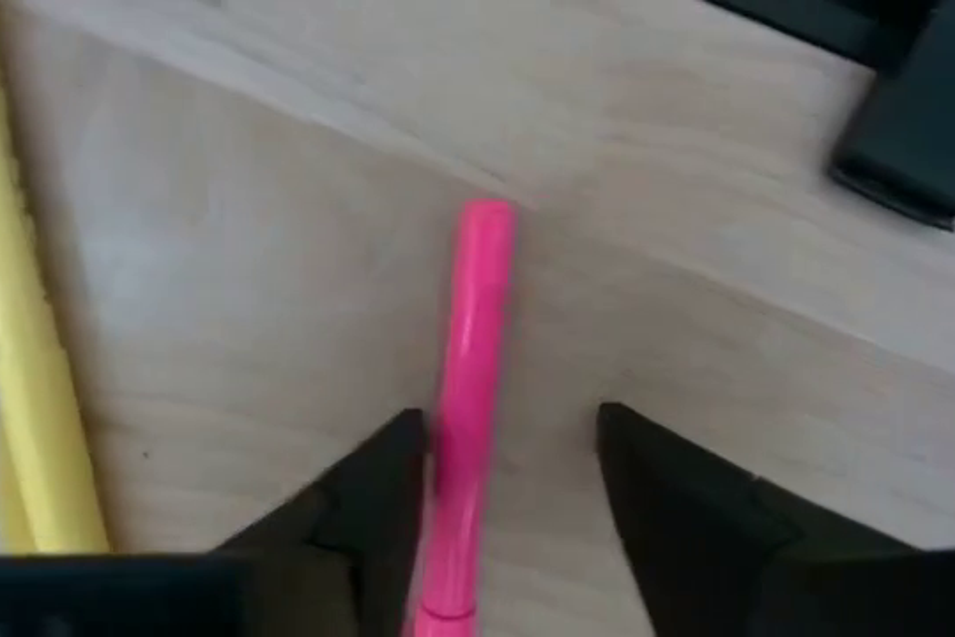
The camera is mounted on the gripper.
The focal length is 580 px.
Does the yellow highlighter at (9, 301) lie on the left-hand or right-hand side of the gripper?
left
Find the offset of the pink pen at (473, 356) from the fingertip point, expressed in the gripper frame. Measure in centimeters.
left 0.7, then up 2.2, then back 1.8
Looking at the wrist camera feed, what's the up/down separation between the yellow highlighter at (9, 301) and the gripper's pointing line in centimeters?
up 3.0
